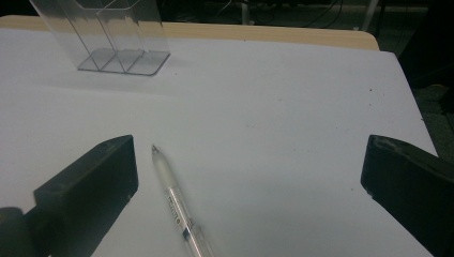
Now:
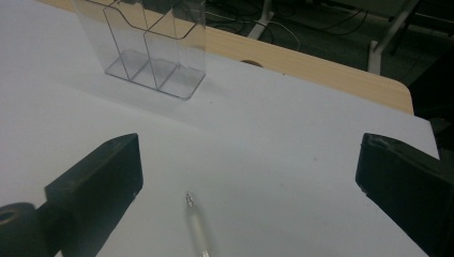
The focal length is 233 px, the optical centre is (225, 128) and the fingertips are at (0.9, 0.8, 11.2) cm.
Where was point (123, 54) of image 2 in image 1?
[93, 53]
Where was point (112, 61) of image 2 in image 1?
[83, 60]
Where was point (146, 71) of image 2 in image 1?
[114, 61]
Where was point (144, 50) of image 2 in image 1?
[109, 46]
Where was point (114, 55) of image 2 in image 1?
[84, 55]
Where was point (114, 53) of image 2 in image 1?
[84, 54]
